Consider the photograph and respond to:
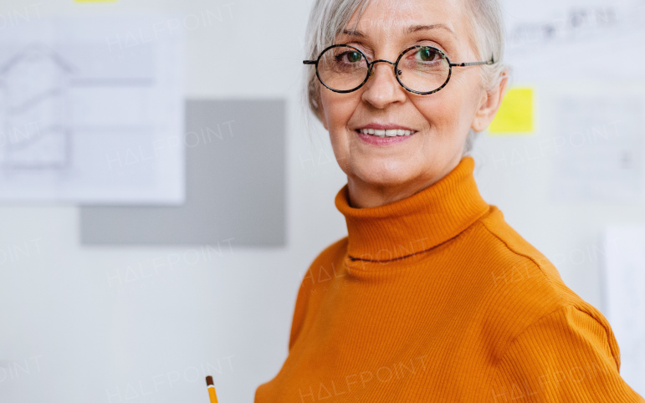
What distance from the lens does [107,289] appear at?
4.06ft

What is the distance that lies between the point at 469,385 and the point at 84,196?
94 centimetres

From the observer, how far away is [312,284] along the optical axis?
0.96 metres

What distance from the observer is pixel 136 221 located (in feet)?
4.07

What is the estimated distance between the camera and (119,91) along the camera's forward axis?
124 centimetres

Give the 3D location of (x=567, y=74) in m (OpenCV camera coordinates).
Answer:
(0.50, -0.26, 1.23)

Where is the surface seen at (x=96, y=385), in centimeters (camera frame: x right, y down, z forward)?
(-50, 40, 123)

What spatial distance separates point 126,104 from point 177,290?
42 cm

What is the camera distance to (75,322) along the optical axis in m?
1.24

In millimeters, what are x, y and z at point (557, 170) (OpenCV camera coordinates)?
(490, -64, 1243)

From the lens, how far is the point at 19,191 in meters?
1.24

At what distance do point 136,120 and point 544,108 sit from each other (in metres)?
0.86

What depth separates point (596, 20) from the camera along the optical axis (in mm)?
1235

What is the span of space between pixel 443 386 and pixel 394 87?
1.14 ft

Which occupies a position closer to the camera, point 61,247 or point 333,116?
point 333,116

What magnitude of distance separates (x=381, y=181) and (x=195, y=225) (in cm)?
62

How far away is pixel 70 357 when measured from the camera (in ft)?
4.05

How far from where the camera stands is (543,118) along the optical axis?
48.8 inches

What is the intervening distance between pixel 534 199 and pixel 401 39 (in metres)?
0.67

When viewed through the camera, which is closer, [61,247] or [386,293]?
[386,293]

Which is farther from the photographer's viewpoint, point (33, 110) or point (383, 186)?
point (33, 110)
